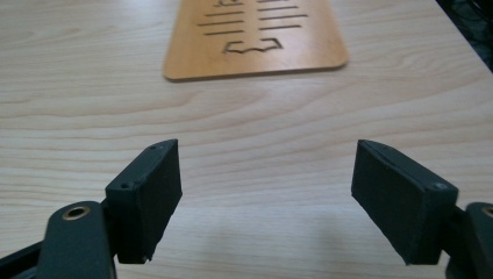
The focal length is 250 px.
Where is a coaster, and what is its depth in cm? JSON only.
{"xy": [240, 37], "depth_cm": 20.8}
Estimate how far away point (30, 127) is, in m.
0.179
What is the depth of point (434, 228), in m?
0.065
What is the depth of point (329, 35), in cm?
19.9
